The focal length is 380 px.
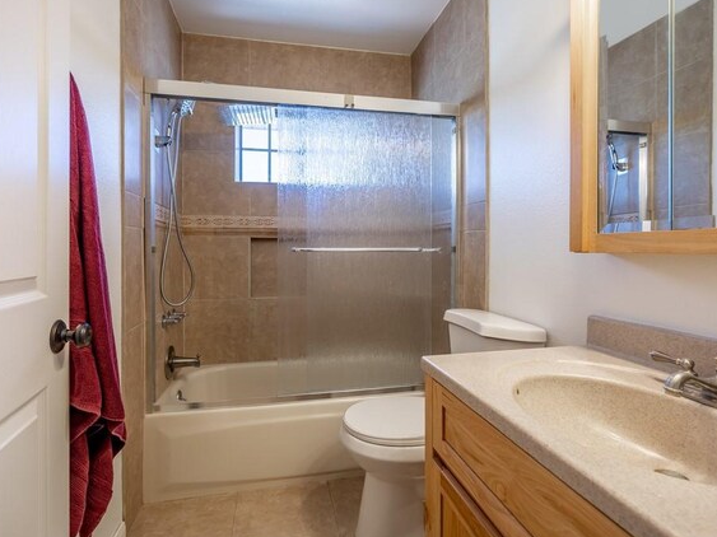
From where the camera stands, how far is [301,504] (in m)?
1.70

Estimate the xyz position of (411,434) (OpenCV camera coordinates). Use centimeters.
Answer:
(19, 57, 133)

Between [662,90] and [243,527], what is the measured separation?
2.01m

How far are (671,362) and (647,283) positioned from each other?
0.28m

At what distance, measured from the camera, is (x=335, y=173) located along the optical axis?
5.99ft

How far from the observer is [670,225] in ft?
2.87

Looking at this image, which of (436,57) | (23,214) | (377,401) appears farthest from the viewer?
(436,57)

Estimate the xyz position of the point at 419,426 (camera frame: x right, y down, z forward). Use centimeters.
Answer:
(22, 57, 139)

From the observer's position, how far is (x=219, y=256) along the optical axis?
2.44 meters

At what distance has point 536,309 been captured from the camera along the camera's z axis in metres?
1.39

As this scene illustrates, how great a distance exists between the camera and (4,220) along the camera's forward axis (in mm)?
653

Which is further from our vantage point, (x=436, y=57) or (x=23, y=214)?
(x=436, y=57)

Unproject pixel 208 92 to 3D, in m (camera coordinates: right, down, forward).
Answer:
(-0.67, -0.79, 1.70)

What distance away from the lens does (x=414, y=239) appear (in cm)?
194

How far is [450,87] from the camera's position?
2.05m

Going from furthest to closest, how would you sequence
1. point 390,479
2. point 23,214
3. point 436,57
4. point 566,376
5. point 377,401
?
point 436,57 → point 377,401 → point 390,479 → point 566,376 → point 23,214

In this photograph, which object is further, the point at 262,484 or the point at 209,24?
the point at 209,24

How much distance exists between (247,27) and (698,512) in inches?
108

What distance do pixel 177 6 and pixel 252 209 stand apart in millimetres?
1176

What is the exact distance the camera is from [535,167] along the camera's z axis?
1.38 m

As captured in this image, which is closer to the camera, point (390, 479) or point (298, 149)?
point (390, 479)

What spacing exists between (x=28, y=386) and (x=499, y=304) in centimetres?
151

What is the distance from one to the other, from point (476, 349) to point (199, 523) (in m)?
1.32
